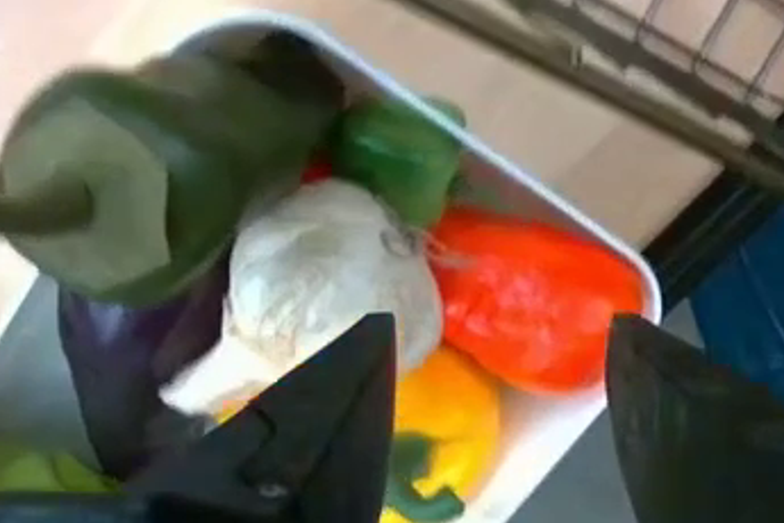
### If I tell a helper to swap the dark green pepper at pixel x=144, y=162 with the yellow pepper at pixel x=439, y=437, in which direction would they carry the yellow pepper at pixel x=439, y=437 across the image, left or right? Answer in JSON.
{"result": "left"}

### Would a gripper moving from the dark green pepper at pixel x=144, y=162 to the white garlic bulb at pixel x=326, y=264 need to go leftward in the frame? Answer in JSON.
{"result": "no"}

